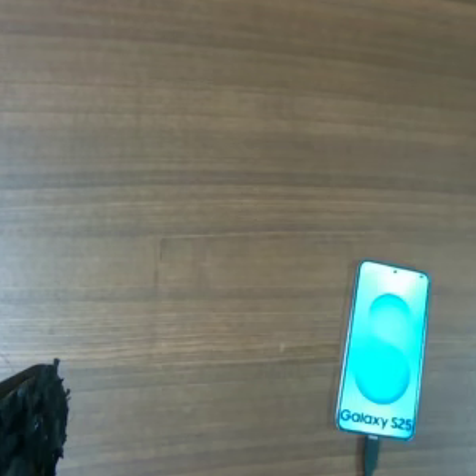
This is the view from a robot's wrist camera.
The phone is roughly 7.4 cm across.
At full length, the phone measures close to 14.3 cm.
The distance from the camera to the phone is 45.2 cm.
